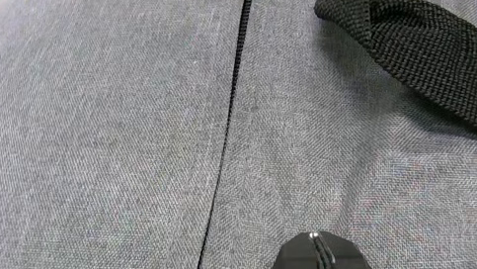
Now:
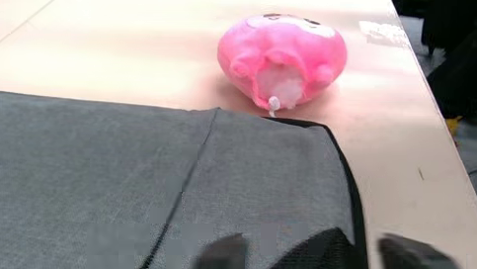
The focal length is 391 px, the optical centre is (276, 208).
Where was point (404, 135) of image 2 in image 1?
out of view
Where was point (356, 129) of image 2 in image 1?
out of view
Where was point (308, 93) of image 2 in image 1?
out of view
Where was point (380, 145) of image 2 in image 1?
out of view
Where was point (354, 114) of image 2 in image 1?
out of view
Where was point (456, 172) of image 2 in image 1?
out of view
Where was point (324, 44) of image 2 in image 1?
out of view
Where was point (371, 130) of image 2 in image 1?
out of view
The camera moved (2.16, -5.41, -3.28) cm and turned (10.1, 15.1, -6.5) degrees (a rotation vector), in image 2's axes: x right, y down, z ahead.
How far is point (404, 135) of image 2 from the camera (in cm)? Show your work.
Same point in image 1: out of view, so can't triangulate
Depth by eye ≈ 27.1 cm
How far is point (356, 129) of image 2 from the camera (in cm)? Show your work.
Same point in image 1: out of view, so can't triangulate
Depth by eye ≈ 27.2 cm
